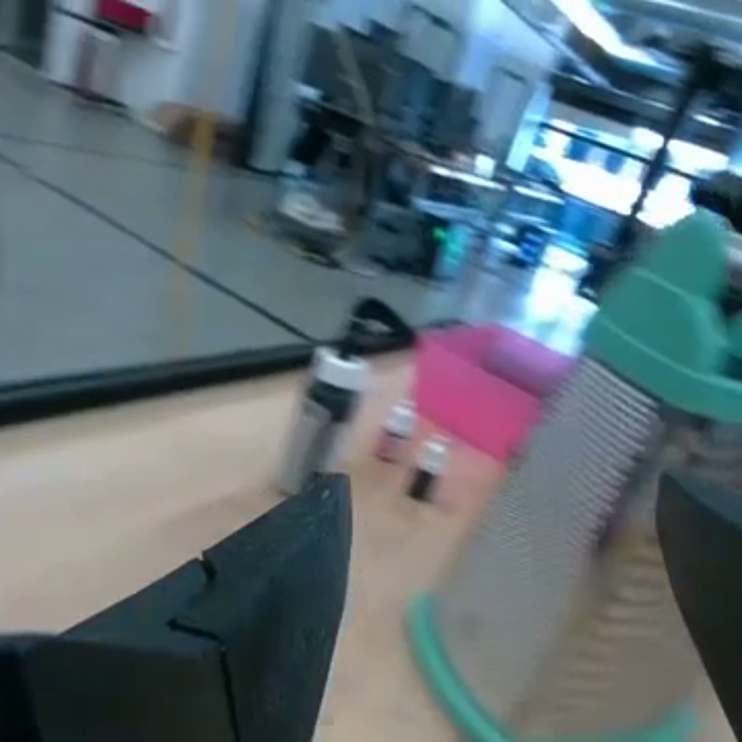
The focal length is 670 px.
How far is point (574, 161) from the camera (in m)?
4.612
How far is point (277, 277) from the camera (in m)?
3.850
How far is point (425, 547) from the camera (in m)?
0.424
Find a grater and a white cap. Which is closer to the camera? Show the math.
Grater: at (701, 394), depth ≈ 25.1 cm
White cap: at (343, 372), depth ≈ 39.7 cm
Compare the depths: 25.1 < 39.7
Closer: grater
